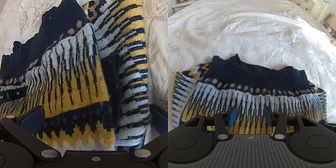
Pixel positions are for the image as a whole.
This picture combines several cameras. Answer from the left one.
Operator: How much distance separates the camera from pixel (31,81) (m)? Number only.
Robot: 0.248
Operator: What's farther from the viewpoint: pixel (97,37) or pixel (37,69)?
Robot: pixel (37,69)
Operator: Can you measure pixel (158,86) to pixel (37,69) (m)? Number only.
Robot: 0.175
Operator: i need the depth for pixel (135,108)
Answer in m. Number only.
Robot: 0.113
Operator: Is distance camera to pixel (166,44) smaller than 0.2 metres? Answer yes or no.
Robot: yes
